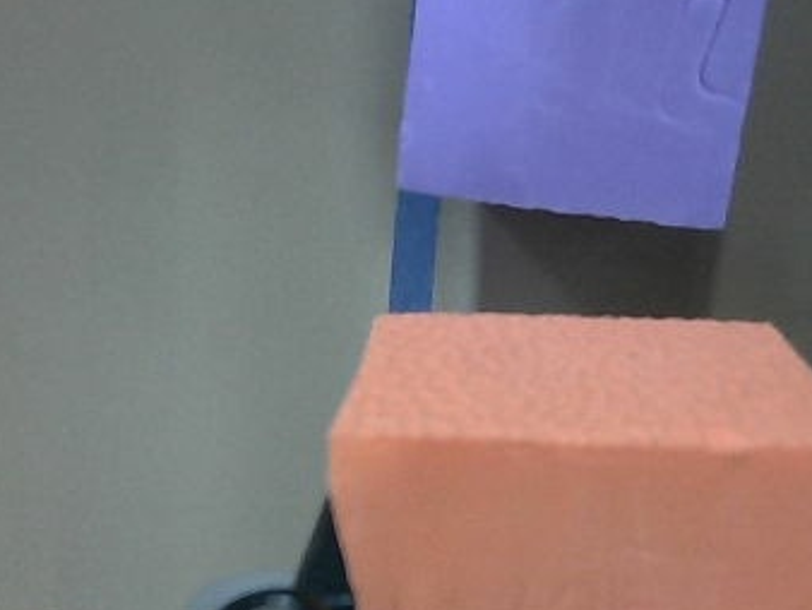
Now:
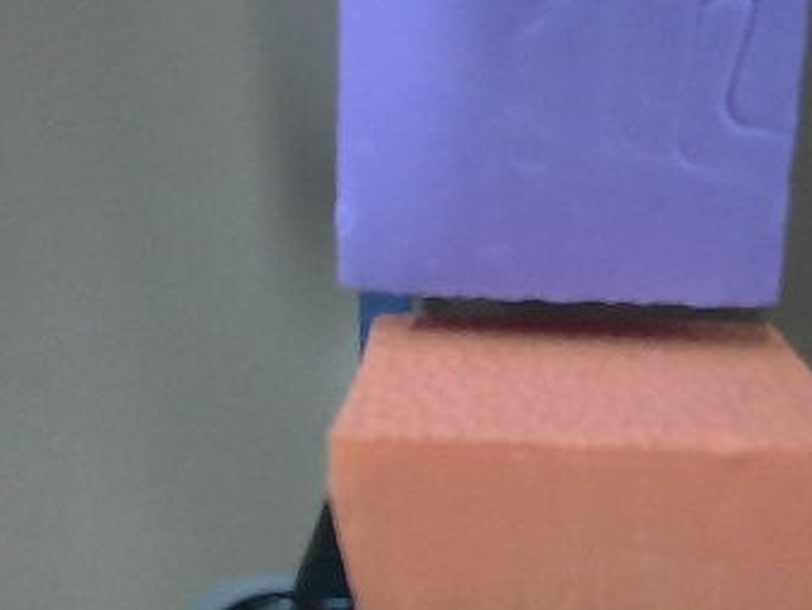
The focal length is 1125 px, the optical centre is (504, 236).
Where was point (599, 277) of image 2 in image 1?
[592, 196]
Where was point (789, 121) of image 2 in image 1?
[743, 91]
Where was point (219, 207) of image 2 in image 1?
[289, 136]
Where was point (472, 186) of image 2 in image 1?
[504, 119]
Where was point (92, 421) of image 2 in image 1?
[166, 303]
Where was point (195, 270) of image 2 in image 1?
[265, 185]
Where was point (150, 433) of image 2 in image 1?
[213, 317]
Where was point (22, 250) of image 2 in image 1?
[125, 157]
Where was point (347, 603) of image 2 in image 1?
on the gripper
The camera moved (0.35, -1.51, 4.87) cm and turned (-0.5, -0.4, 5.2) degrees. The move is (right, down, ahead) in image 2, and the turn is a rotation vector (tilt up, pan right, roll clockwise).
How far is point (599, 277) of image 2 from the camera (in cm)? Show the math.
Same point in image 1: (592, 196)
Lens distortion: small
With the camera's turn undone = (592, 196) rotated by (0.5, 0.4, -5.2) degrees = (595, 178)
Parallax in y = 178 − 277 = -99 px
Pixels from centre = 178 − 236 = -58 px
Depth = (focal length × move down − pixels from centre × move ahead) / parallax = (1125 × (-1.51) − (-58) × 4.87) / (-99) = (-1698.75 − (-282.46)) / (-99) = -1416.29 / (-99) = 14.3 cm
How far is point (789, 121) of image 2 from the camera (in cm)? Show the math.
Same point in image 1: (743, 91)
Lens distortion: small
With the camera's turn undone = (743, 91) rotated by (0.5, 0.4, -5.2) degrees = (737, 59)
Parallax in y = 59 − 121 = -62 px
Pixels from centre = 59 − 236 = -177 px
Depth = (focal length × move down − pixels from centre × move ahead) / parallax = (1125 × (-1.51) − (-177) × 4.87) / (-62) = (-1698.75 − (-861.99)) / (-62) = -836.76 / (-62) = 13.5 cm
